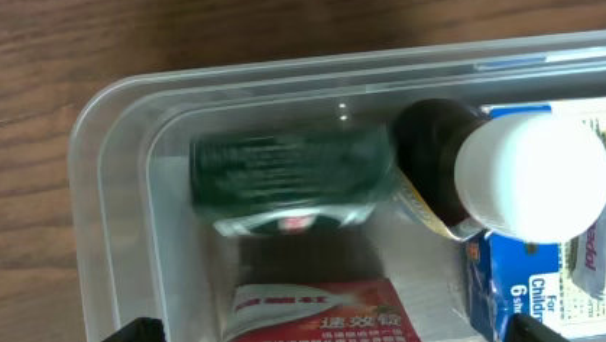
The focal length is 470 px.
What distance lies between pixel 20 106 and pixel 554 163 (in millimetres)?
208

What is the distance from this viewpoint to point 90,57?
0.207 meters

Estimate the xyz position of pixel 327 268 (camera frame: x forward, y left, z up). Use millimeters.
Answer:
(216, -11, -45)

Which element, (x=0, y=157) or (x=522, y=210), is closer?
(x=522, y=210)

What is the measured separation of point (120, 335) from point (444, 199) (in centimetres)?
9.0

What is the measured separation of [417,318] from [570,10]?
0.533 feet

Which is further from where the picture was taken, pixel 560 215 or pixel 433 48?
pixel 433 48

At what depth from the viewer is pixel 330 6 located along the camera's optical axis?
211 millimetres

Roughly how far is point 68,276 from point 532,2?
9.67 inches

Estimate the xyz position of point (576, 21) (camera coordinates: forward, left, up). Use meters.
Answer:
(0.217, -0.130, 0.071)

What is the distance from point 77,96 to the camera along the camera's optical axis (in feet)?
0.681

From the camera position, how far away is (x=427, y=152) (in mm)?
138

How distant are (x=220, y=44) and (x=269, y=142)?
7.7 centimetres

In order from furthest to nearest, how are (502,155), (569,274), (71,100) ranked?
1. (71,100)
2. (569,274)
3. (502,155)

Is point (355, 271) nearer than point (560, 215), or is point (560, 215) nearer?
point (560, 215)

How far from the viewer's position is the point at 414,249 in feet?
0.711

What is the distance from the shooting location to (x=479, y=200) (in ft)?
0.352

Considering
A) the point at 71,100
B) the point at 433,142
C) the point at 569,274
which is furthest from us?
the point at 71,100

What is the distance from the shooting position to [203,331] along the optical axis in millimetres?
214

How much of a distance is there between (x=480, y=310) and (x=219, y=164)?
132 millimetres

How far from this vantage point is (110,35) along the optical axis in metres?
0.207

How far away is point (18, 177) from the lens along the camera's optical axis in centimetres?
20.8

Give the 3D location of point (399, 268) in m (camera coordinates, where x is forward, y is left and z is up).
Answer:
(0.217, -0.045, -0.045)
